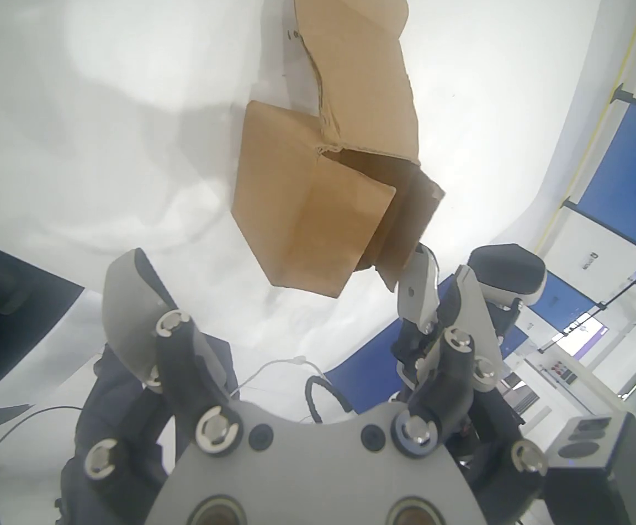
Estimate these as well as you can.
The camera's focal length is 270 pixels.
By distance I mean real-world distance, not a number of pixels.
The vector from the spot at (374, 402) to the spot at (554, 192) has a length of 333.8 cm.
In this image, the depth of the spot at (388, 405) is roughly 6.8 cm.
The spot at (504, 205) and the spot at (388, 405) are 54.7 cm apart.
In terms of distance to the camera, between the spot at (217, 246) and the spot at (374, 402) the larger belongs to the spot at (374, 402).
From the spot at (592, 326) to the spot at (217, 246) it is 621.0 cm.
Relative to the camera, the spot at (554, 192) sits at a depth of 264.0 cm.
